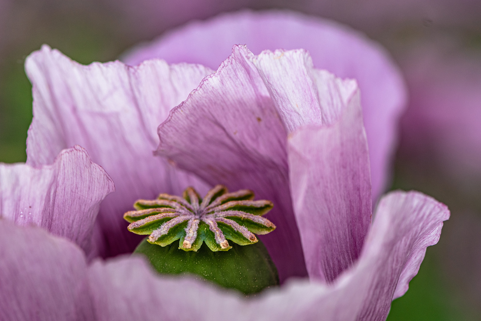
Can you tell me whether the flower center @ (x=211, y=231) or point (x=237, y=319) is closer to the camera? point (x=237, y=319)
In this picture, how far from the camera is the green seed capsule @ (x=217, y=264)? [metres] 0.169
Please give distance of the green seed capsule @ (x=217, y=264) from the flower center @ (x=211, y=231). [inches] 0.2
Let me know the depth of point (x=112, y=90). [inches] 7.4
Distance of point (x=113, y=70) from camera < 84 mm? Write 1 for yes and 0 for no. 0
